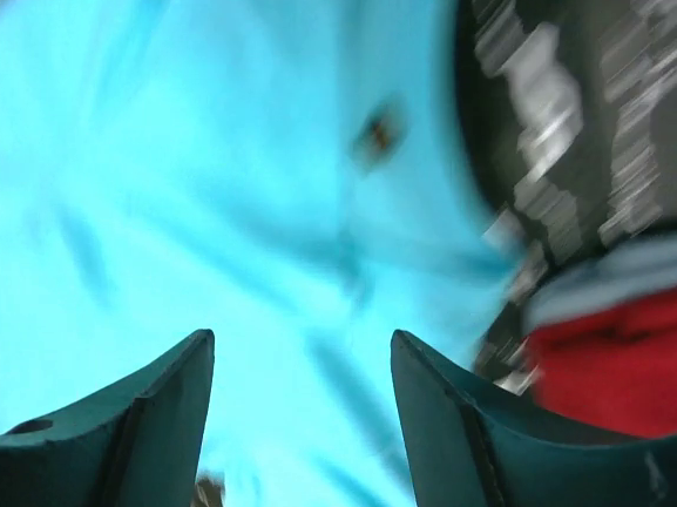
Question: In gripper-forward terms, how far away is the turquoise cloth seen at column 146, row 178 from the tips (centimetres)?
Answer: Roughly 10.5 cm

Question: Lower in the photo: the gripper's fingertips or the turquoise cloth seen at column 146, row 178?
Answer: The gripper's fingertips

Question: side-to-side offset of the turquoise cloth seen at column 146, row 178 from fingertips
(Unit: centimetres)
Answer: Left: 7.8 cm

